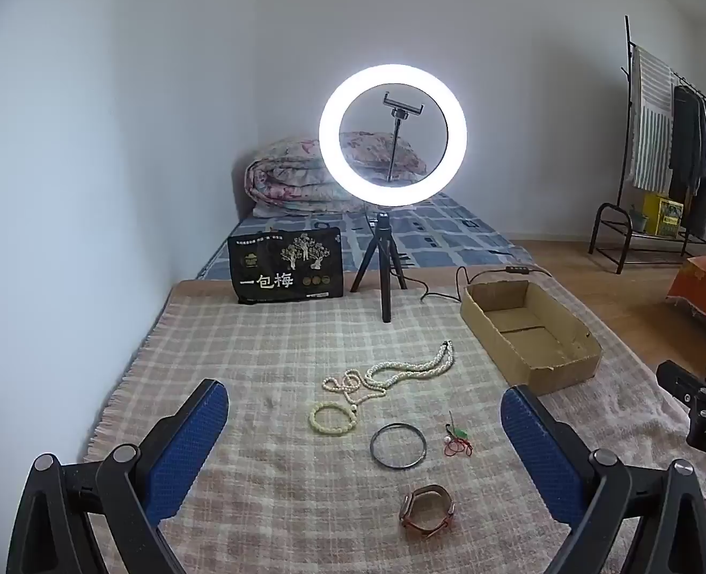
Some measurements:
1. In terms of distance to the camera, which is greater: the rolled floral quilt at (285, 177) or the small black tripod at (385, 264)? Answer in a sentence.
The rolled floral quilt is deeper.
2. The blue patterned sheet at (435, 231) vs the point at (172, 238): is the first one farther from the camera? Return a boolean.
True
3. What is the distance between the point at (243, 146) and the blue patterned sheet at (435, 231), measured point to point? Round it. Tell me briefly.
Around 92 centimetres.
4. Estimate the distance that separates the rolled floral quilt at (285, 177) and the small black tripod at (385, 264). Round it. Tell me briefly.
Looks like 80 centimetres.
5. What's the distance to the point at (579, 102) from the camera position? Round it. Tell me briefly.
Estimated at 154 centimetres.
